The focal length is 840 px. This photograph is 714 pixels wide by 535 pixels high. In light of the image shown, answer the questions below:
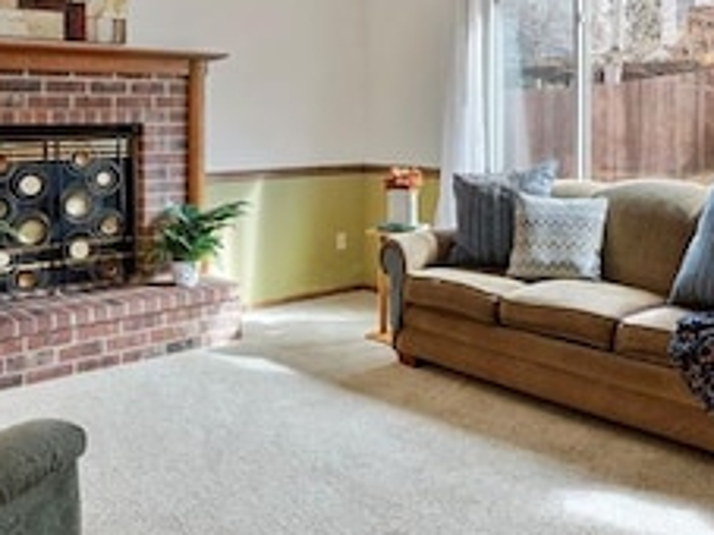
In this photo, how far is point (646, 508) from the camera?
2.76m

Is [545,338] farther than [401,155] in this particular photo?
No

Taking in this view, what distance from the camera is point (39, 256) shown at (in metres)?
4.59

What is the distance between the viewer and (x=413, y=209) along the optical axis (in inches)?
194

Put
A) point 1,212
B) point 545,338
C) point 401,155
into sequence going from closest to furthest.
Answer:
point 545,338 → point 1,212 → point 401,155

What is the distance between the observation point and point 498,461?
124 inches

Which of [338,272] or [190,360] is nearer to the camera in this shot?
[190,360]

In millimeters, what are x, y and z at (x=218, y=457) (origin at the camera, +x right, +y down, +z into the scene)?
(-484, 650, 3245)

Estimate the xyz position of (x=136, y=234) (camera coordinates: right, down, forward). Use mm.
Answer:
(-1221, -223, 4850)

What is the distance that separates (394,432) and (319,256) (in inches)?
101

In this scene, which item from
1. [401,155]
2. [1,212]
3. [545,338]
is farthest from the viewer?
[401,155]

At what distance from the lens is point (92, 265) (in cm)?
475

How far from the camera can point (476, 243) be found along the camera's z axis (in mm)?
4191

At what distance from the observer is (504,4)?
16.2 feet

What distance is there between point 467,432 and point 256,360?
55.0 inches

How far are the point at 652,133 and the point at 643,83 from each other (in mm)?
279

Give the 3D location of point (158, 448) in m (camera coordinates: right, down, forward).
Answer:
(-0.72, 0.63, 3.35)

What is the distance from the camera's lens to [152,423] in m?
3.61

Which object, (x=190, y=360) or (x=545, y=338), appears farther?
(x=190, y=360)

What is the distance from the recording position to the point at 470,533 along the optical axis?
264 centimetres

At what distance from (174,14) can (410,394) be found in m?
2.66

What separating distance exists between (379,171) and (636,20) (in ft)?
7.17

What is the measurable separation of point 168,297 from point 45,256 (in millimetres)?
691
